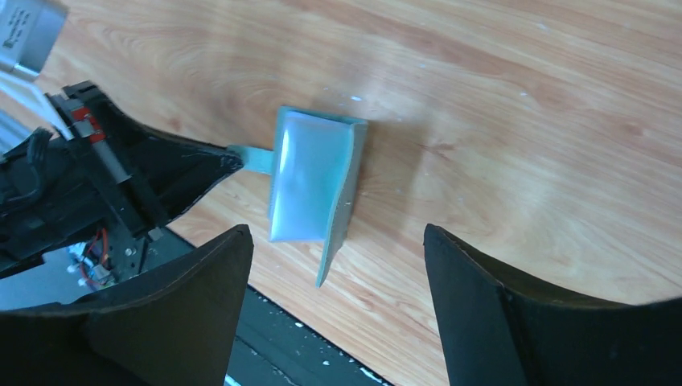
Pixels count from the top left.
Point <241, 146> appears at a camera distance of 31.6 centimetres.
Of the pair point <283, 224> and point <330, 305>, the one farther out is point <330, 305>.
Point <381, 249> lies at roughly 28.3 centimetres from the camera.
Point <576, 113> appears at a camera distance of 21.0 centimetres.
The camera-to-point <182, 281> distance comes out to 8.6 centimetres.
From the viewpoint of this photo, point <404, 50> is 24.5 centimetres away.
